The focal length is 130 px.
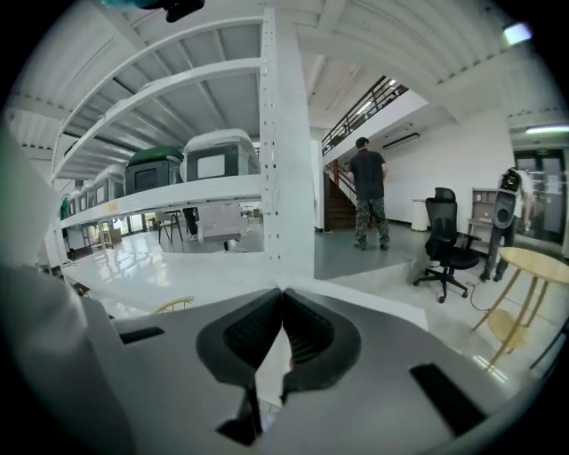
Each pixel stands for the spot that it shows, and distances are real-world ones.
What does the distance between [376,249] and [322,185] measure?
1.826 metres

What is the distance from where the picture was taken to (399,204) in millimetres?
3477

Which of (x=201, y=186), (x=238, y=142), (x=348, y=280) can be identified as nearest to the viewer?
(x=201, y=186)

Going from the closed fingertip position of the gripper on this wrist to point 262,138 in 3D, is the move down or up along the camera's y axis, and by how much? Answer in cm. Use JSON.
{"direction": "up", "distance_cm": 27.9}

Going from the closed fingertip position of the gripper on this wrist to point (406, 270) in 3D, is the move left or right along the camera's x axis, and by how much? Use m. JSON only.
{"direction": "right", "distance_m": 1.462}

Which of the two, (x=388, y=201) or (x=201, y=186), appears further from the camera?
(x=388, y=201)

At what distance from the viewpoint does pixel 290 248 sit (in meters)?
0.849

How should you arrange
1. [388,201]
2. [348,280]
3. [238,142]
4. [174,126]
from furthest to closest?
[388,201], [348,280], [174,126], [238,142]

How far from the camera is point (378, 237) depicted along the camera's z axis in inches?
88.39

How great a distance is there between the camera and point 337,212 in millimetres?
3669

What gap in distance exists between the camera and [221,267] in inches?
28.28

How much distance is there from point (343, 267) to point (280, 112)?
1437 millimetres

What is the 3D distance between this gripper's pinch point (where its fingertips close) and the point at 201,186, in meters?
0.324

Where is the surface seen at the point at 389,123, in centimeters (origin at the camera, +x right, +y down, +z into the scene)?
(235.1, -229.7, 206.6)

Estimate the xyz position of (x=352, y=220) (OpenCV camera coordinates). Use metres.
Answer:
(1.884, -0.166, 3.437)

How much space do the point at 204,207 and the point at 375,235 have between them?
2.954 meters

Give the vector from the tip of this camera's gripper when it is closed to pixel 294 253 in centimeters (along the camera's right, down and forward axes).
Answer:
(8.0, 12.0, 75.0)

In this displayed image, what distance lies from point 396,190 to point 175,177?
5.216 meters

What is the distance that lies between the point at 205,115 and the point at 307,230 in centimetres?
86.1

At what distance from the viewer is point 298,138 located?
29.52 inches

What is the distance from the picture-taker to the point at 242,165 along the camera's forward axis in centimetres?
45.1

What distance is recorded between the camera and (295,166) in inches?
30.59

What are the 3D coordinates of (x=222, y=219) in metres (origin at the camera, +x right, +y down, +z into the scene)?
(-0.638, -0.083, 1.349)

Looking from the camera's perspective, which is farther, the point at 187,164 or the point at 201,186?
the point at 187,164

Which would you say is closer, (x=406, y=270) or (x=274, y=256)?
(x=274, y=256)

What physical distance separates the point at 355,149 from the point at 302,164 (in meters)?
4.345

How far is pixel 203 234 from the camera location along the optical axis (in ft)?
4.185
